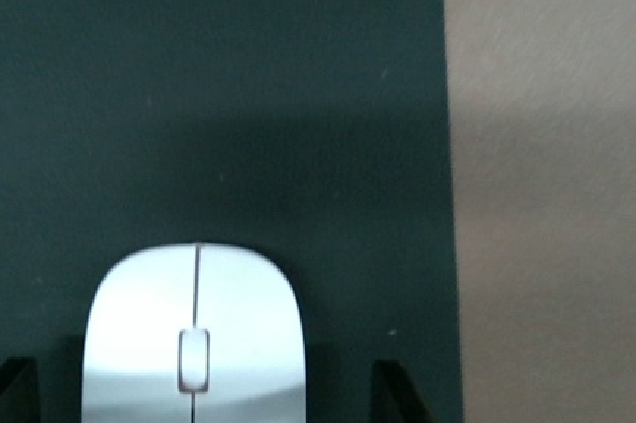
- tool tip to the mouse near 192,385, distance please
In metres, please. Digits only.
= 0.025
